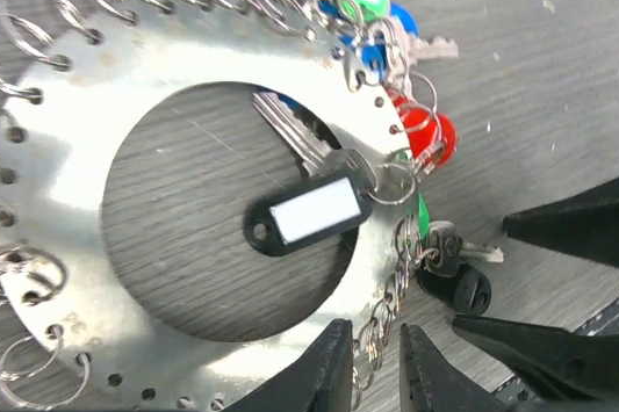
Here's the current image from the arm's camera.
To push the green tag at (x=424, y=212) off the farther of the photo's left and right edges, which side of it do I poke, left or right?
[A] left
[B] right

B

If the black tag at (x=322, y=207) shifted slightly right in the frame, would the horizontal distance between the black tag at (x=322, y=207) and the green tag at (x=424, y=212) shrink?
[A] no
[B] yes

B

